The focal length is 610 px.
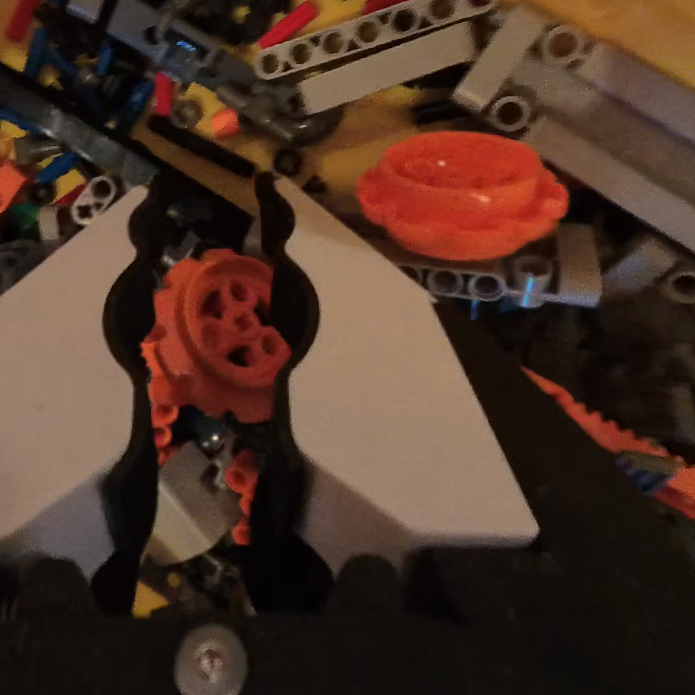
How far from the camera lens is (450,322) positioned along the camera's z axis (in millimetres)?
97

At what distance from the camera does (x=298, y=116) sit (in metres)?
0.142

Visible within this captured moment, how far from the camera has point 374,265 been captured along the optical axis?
0.106 m

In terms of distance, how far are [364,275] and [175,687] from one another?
2.59 inches

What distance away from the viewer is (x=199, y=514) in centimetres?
16.9

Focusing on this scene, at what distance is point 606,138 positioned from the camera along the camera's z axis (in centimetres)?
13.5

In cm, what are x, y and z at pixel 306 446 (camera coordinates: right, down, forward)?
(-0.6, 1.1, 7.7)

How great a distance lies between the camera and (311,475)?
7.4 centimetres

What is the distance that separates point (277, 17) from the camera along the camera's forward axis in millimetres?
140

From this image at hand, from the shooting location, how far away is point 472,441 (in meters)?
0.081

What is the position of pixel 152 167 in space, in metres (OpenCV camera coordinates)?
(-0.050, -0.046, 0.144)

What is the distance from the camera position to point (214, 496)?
0.565 feet

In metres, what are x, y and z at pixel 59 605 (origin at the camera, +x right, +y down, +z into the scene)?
(-0.027, 0.024, 0.058)
